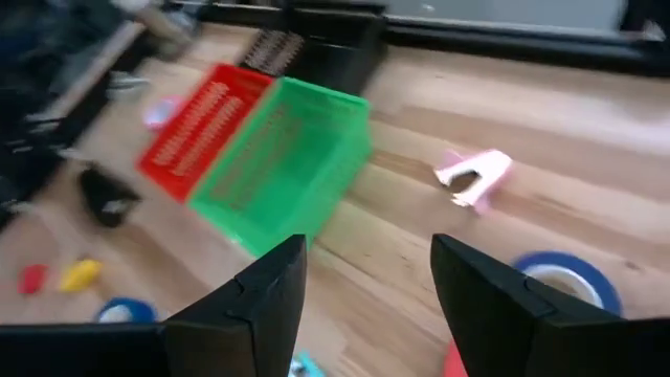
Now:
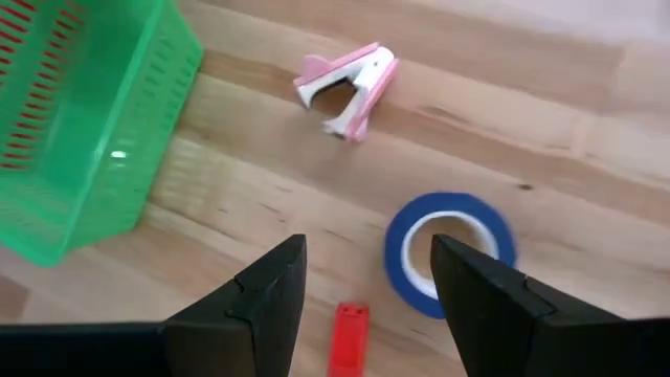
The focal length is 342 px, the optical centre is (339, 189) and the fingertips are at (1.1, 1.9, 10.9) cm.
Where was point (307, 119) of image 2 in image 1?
[439, 197]
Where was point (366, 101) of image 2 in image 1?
[488, 185]
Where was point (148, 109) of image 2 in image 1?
[336, 178]
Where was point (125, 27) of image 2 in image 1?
[326, 132]
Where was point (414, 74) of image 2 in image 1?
[526, 173]
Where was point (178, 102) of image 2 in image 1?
[350, 178]
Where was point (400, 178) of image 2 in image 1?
[514, 246]
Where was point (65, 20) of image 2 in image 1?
[289, 126]
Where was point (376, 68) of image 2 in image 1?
[496, 165]
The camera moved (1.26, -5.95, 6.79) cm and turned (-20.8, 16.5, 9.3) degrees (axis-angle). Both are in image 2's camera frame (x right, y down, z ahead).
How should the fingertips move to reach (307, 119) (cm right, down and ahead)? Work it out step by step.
Same point in image 1: (439, 197)
Lens distortion: small
With the camera's turn undone = (439, 197) rotated by (20.8, -16.5, -9.3) degrees = (330, 61)
Parallax in y = 61 − 119 = -58 px
Pixels from centre = 61 − 189 = -128 px
Depth = (focal length × move down − pixels from centre × move ahead) / parallax = (342 × (-5.95) − (-128) × 6.79) / (-58) = (-2034.9 − (-869.12)) / (-58) = -1165.78 / (-58) = 20.1 cm
Right of the camera = (x − centre x) × depth / focal length = (307 − 339) × 20.1 / 342 = -1.9 cm
Down from the camera = (y − centre y) × depth / focal length = (119 − 189) × 20.1 / 342 = -4.1 cm
Offset = (right, down, depth) − fingertips = (-1.9, -4.1, 20.1) − (1.1, 1.9, 10.9) = (-3.0, -6.0, 9.2) cm
Between the fingers? no
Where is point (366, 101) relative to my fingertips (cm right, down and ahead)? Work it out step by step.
Same point in image 1: (488, 185)
Lens distortion: small
With the camera's turn undone = (488, 185) rotated by (20.8, -16.5, -9.3) degrees = (375, 43)
Parallax in y = 43 − 101 = -58 px
Pixels from centre = 43 − 189 = -146 px
Depth = (focal length × move down − pixels from centre × move ahead) / parallax = (342 × (-5.95) − (-146) × 6.79) / (-58) = (-2034.9 − (-991.34)) / (-58) = -1043.56 / (-58) = 18.0 cm
Right of the camera = (x − centre x) × depth / focal length = (366 − 339) × 18.0 / 342 = 1.4 cm
Down from the camera = (y − centre y) × depth / focal length = (101 − 189) × 18.0 / 342 = -4.6 cm
Offset = (right, down, depth) − fingertips = (1.4, -4.6, 18.0) − (1.1, 1.9, 10.9) = (0.3, -6.5, 7.1) cm
Between the fingers? no
